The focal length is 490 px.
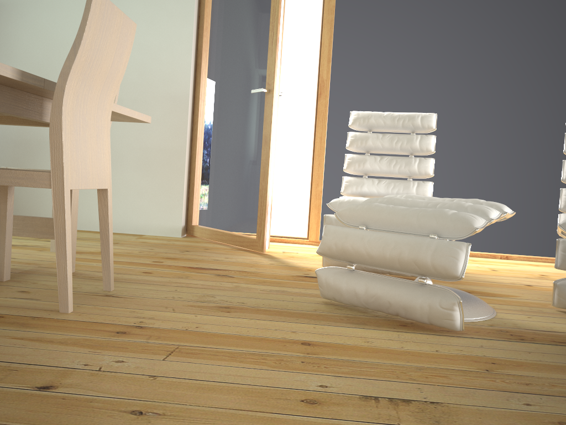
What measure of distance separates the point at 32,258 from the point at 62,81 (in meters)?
1.25

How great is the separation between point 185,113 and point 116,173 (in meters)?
0.68

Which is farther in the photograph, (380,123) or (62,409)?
(380,123)

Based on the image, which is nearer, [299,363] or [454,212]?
[299,363]

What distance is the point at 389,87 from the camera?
3605mm

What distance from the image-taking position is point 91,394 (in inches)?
39.2

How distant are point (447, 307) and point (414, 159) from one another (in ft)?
5.49

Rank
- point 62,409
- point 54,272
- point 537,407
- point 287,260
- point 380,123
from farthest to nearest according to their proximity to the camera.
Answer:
point 380,123
point 287,260
point 54,272
point 537,407
point 62,409

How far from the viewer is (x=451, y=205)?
6.05 feet

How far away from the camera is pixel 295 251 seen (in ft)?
10.7

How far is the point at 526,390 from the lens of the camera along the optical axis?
3.81ft

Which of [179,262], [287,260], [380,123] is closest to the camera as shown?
[179,262]

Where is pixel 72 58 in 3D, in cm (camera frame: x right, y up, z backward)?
(-65, 43, -151)

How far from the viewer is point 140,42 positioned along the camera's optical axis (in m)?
3.58

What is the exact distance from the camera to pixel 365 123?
10.7 ft

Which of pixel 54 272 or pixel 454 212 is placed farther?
pixel 54 272

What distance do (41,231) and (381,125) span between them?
2.12 m

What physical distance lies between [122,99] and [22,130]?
81 centimetres

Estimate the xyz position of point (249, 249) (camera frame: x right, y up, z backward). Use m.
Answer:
(-0.22, -0.34, -3.20)

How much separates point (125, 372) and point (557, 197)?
3.39m

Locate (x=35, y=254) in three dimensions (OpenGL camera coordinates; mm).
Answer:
(-1282, -292, -2534)

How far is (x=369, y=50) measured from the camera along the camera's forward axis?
361 centimetres

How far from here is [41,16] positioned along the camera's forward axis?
364cm
